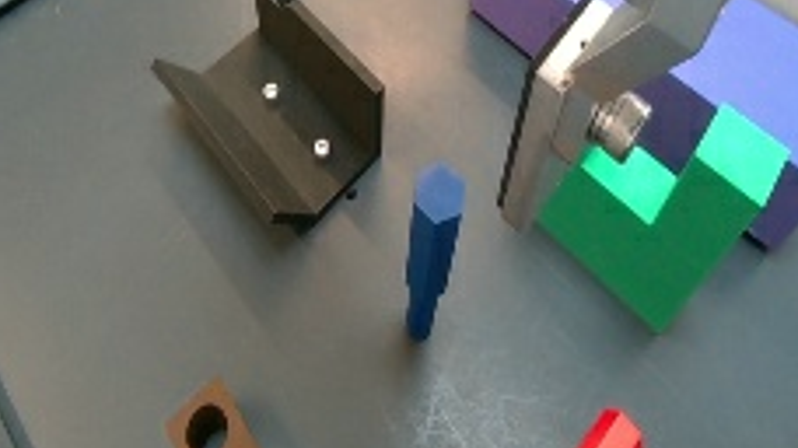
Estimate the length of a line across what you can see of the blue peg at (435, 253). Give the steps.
Actual span ~ 1.8 cm
Edges: (410, 250), (451, 256)
Apparent span = sqrt((451 - 410)**2 + (256 - 250)**2) = 41 px
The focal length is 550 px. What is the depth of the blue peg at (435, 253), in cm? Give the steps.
Distance from the camera = focal length * actual span / apparent span = 550 * 1.8 / 41 = 24.1 cm
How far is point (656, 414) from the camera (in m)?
0.284
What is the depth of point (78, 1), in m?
0.417
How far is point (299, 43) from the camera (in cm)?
35.6
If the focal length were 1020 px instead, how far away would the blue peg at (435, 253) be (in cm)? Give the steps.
Distance from the camera = focal length * actual span / apparent span = 1020 * 1.8 / 41 = 44.8 cm
